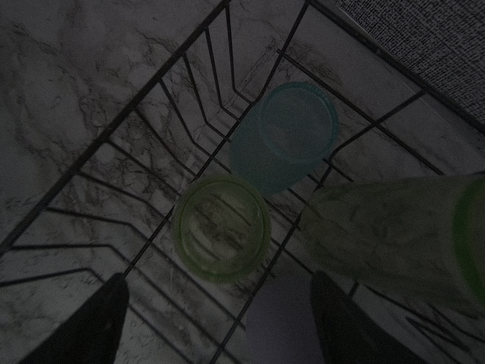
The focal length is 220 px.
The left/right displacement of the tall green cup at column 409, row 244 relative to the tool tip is 10 cm to the right.
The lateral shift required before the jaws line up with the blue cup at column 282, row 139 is 4 cm to the right.
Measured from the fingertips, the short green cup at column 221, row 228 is 5 cm away.
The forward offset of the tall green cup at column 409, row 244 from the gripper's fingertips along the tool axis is 2 cm.
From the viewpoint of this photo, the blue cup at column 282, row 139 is 14 cm away.
